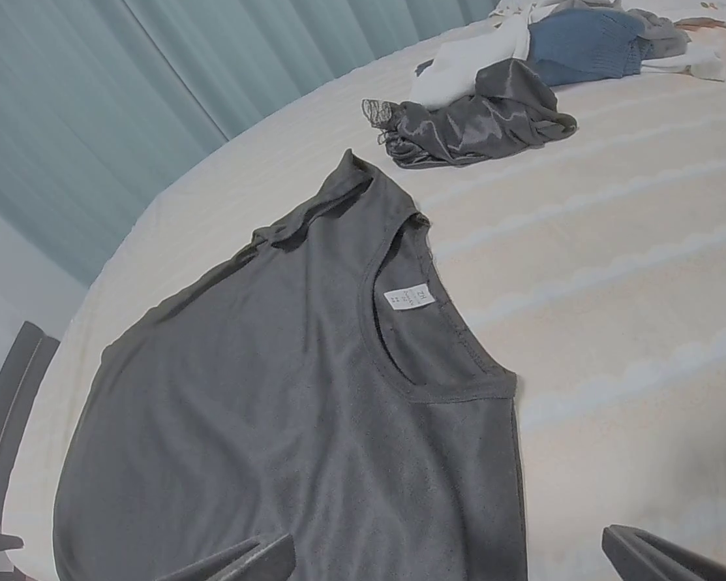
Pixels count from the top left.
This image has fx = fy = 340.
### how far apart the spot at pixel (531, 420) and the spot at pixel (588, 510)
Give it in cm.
approx. 5.4 centimeters

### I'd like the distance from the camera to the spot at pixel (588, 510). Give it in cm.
approx. 10.4 centimeters

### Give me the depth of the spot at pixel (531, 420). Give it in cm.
approx. 14.7 centimeters

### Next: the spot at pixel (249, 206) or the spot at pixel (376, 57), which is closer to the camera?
the spot at pixel (249, 206)

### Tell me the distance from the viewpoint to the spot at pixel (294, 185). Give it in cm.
approx. 53.1 centimeters

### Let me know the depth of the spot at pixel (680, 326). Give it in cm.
approx. 13.3 centimeters

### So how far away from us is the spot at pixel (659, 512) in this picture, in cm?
approx. 8.6 centimeters

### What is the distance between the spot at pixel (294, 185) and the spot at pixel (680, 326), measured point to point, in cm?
approx. 51.5 centimeters

